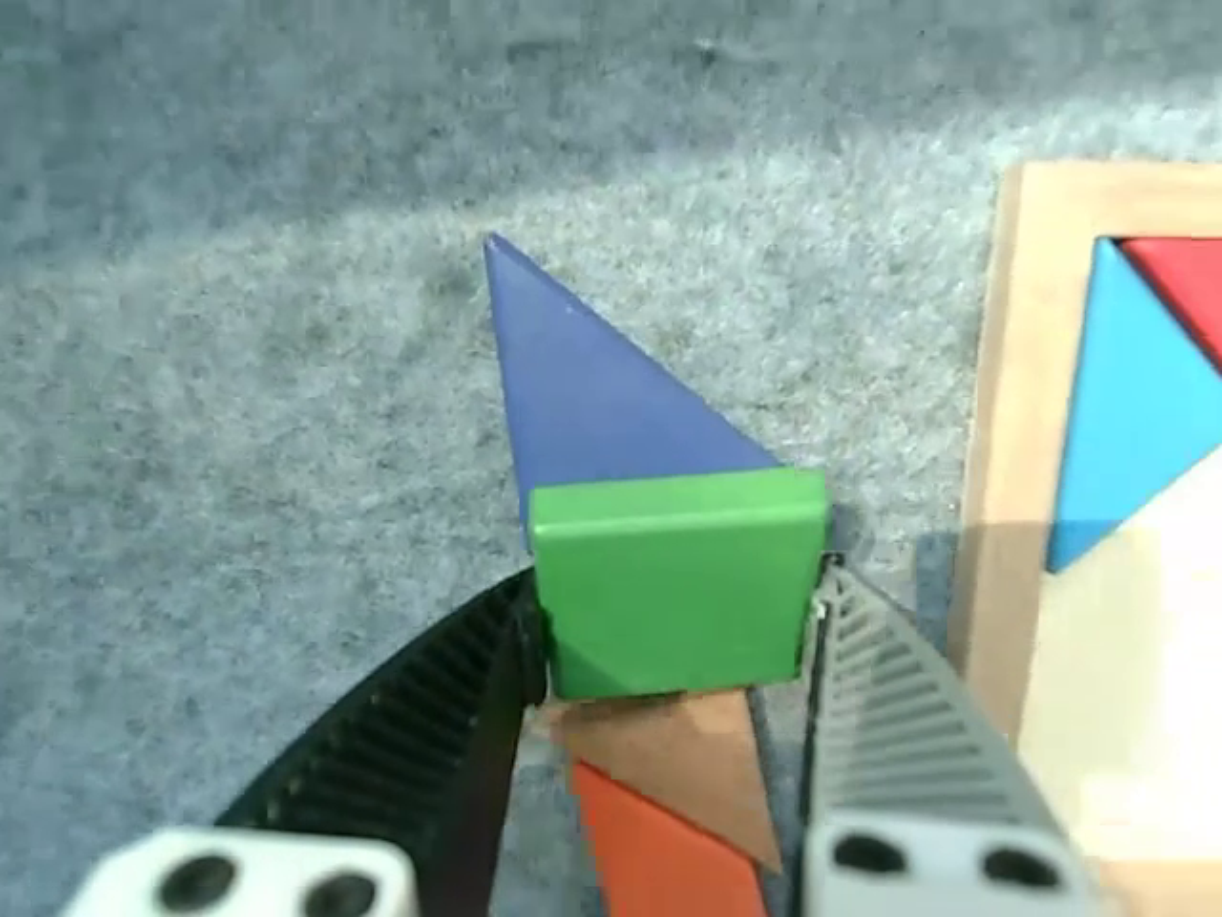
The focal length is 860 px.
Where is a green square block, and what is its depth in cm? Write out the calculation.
Pixel: (676, 581)
Endpoints: (539, 595), (815, 573)
Apparent span = √((815 − 539)² + (595 − 573)²) = 277 px
Physical span ≈ 3.8 cm
Distance = focal length × physical span / apparent span = 860 × 3.8 / 277 = 11.8 cm
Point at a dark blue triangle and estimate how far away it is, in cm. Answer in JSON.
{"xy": [596, 411], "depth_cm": 12.4}
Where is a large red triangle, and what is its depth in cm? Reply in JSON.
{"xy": [1180, 268], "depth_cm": 11.6}
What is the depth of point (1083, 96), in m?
0.119
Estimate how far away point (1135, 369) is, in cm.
11.9
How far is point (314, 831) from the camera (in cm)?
7.9
